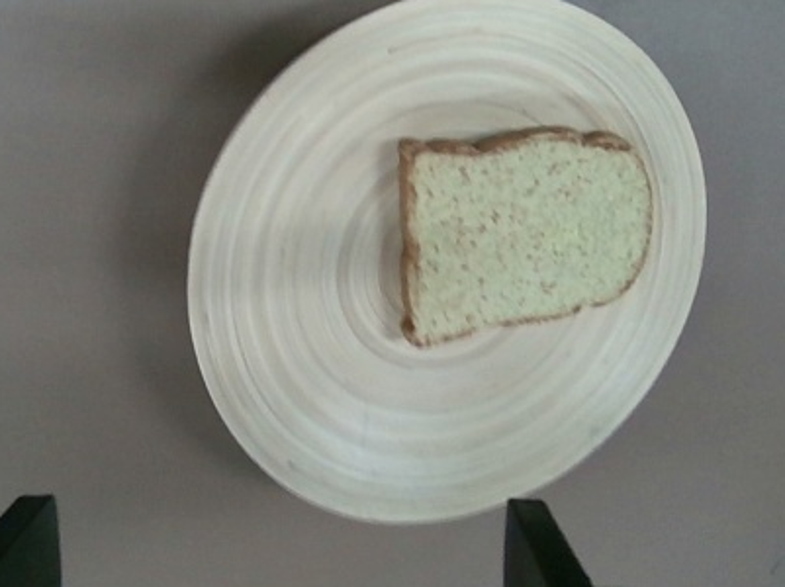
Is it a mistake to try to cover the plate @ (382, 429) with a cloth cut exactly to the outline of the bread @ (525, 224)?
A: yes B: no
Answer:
A
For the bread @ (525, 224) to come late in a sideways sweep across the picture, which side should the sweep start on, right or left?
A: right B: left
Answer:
B
